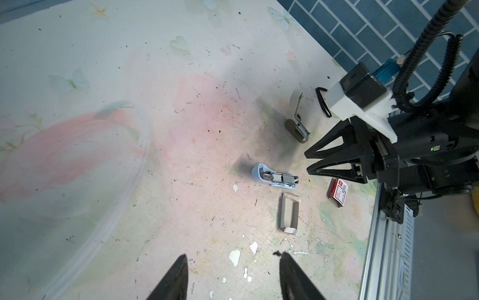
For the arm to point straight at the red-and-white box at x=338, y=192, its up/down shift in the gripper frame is 123 millimeters down.
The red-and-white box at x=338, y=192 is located 346 millimeters from the end effector's fingertips.
